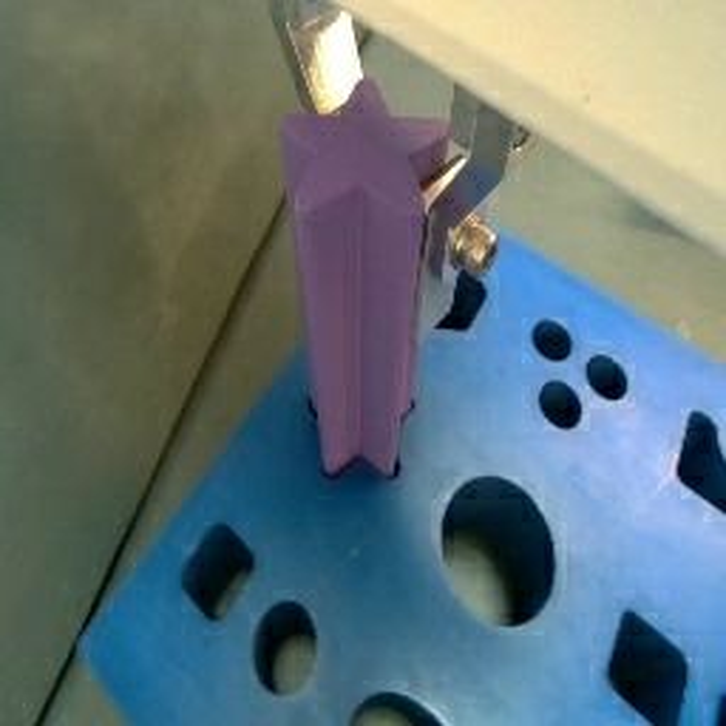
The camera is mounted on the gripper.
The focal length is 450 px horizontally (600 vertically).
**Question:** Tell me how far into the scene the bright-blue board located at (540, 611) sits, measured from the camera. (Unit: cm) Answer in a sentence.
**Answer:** From where the picture was taken, the bright-blue board located at (540, 611) is about 16.2 cm away.

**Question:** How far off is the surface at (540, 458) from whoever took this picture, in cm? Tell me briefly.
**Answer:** The surface at (540, 458) sits 18.5 cm from the camera.

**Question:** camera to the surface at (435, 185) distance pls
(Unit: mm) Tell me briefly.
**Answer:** The depth of the surface at (435, 185) is 108 mm.

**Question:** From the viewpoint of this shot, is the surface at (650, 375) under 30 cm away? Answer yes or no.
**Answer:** yes

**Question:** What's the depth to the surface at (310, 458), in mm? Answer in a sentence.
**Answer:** Relative to the camera, the surface at (310, 458) sits at a depth of 186 mm.

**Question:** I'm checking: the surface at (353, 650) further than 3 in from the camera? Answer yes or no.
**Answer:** yes

